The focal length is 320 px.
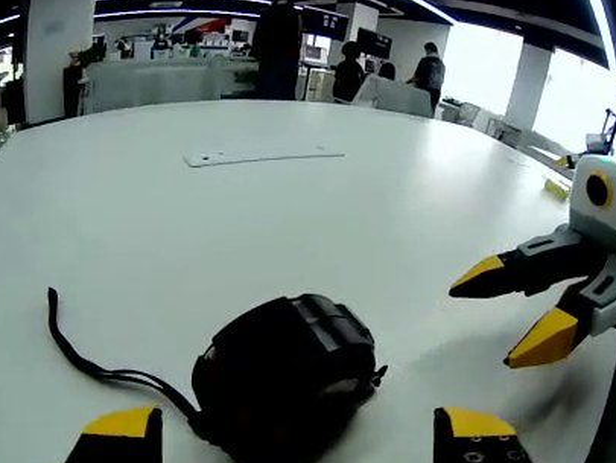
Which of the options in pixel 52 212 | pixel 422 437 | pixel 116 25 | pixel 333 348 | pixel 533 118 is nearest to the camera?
pixel 333 348

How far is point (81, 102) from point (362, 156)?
318.4cm

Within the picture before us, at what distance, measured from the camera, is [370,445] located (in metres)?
0.155

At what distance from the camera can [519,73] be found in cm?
412.9

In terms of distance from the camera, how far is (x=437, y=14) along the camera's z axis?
4981mm

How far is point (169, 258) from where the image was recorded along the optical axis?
0.273m

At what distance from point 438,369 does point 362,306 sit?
0.269 feet

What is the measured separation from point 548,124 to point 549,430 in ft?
18.146

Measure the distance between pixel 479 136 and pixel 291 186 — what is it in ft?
4.882

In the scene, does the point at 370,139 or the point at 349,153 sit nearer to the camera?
the point at 349,153

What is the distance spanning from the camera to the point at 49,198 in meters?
0.336

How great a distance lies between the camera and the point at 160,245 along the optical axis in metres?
0.287

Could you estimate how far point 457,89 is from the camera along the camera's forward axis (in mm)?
5141

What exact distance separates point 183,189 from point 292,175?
6.51 inches

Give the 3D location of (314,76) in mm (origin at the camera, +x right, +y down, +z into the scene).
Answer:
(69, -1918, 3656)

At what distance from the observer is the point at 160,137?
57.9cm

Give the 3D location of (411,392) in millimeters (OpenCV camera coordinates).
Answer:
(71, 108, 191)

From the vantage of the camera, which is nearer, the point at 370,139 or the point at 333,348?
the point at 333,348

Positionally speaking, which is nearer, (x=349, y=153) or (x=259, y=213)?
(x=259, y=213)

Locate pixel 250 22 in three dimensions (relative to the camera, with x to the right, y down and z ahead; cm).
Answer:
(-119.2, -438.7, 558.8)

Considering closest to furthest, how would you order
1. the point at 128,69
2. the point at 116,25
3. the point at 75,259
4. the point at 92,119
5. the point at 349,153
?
1. the point at 75,259
2. the point at 349,153
3. the point at 92,119
4. the point at 128,69
5. the point at 116,25

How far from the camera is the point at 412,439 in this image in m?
0.160

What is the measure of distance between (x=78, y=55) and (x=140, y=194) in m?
3.456
